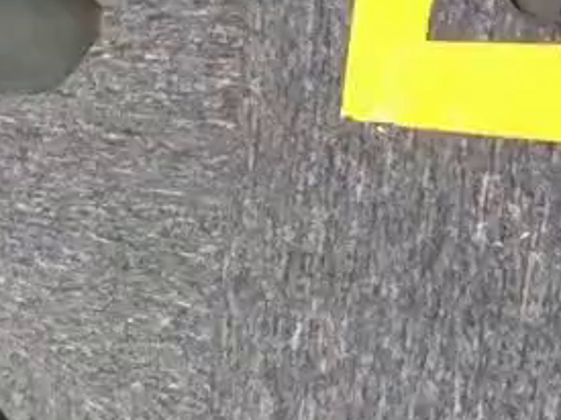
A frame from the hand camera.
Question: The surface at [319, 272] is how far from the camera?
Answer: 71.4 centimeters from the camera.

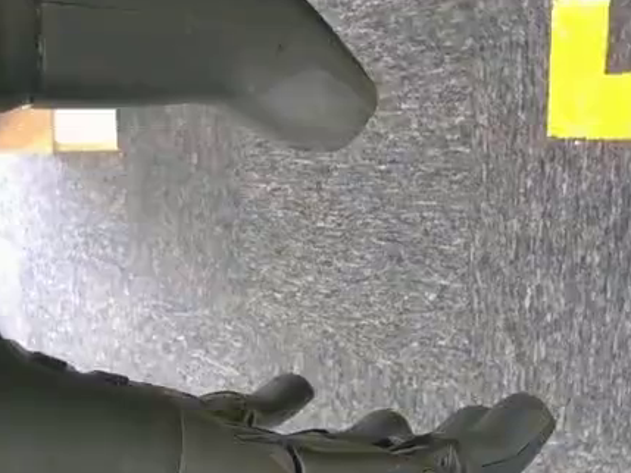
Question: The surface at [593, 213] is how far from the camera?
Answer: 61.9 centimeters from the camera.

